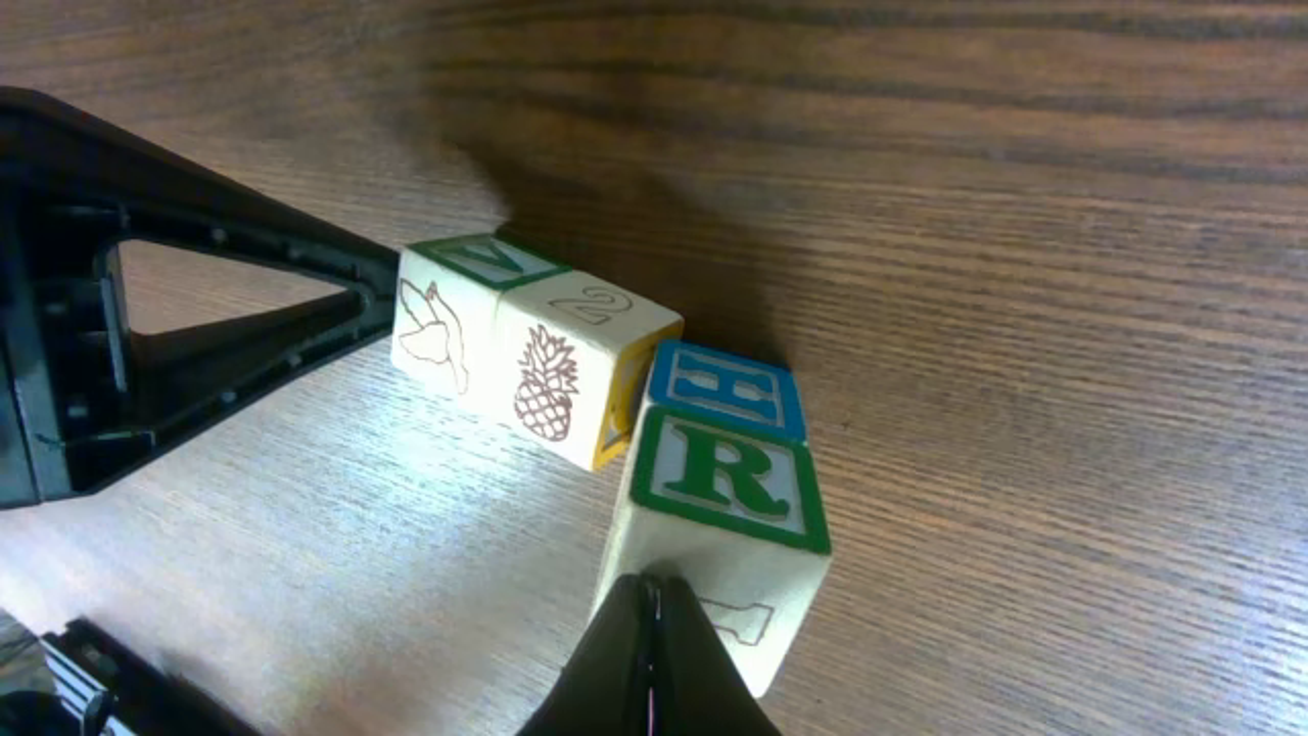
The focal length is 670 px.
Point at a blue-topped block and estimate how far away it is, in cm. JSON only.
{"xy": [724, 387], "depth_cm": 13.0}
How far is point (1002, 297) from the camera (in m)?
0.120
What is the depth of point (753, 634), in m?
0.101
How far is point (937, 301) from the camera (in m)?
0.126
